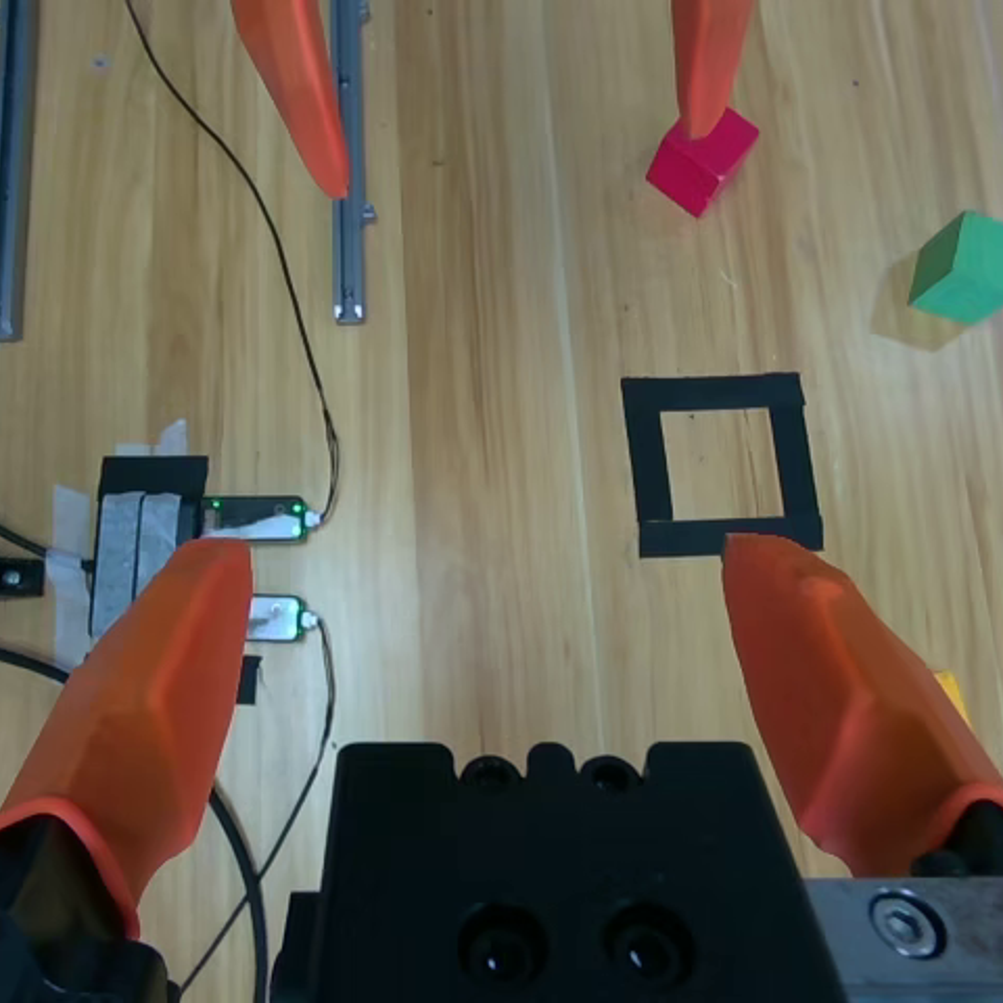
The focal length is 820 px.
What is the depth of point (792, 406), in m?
0.46
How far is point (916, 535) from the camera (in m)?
0.45
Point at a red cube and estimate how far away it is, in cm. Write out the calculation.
Location: (692, 168)
Opposite edges: (669, 130), (731, 176)
Size in pixels = √((731 - 669)² + (176 - 130)²) = 77 px
Actual size ≈ 4.3 cm
Distance from the camera = focal length × actual size / size in pixels = 820 × 4.3 / 77 = 45.8 cm
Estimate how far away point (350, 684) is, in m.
0.42
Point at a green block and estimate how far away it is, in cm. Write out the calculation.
Location: (970, 270)
Opposite edges: (955, 320), (987, 219)
Size in pixels = √((987 - 955)² + (320 - 219)²) = 106 px
Actual size ≈ 5.6 cm
Distance from the camera = focal length × actual size / size in pixels = 820 × 5.6 / 106 = 43.3 cm
